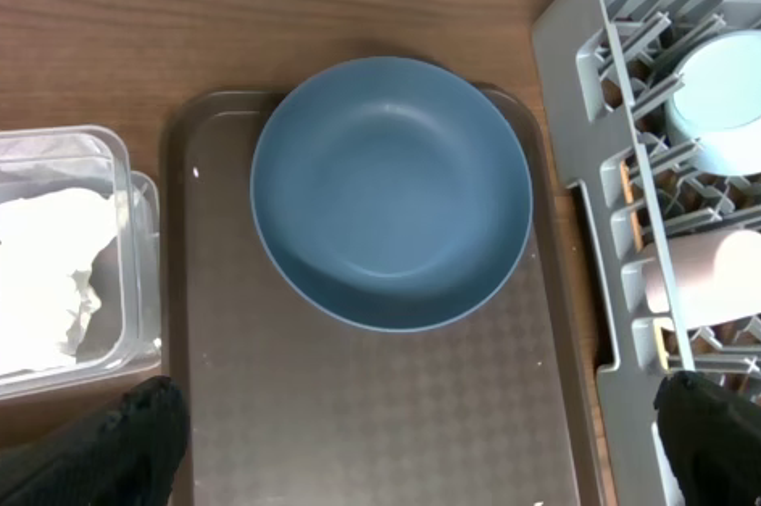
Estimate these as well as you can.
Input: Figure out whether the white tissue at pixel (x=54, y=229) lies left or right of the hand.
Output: left
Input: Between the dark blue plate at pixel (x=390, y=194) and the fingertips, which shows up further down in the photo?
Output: the fingertips
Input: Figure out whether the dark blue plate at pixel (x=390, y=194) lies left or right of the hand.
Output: left
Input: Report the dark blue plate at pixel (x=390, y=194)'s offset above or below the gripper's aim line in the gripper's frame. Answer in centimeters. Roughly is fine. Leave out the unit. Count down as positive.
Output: 9
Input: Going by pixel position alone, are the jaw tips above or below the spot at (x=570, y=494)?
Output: above
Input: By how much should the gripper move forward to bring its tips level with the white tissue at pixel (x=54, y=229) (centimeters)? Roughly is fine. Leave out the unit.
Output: 22
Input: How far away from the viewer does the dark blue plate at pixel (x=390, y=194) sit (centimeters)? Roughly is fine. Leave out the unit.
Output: 42
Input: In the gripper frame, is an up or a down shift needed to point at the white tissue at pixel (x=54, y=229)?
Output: down
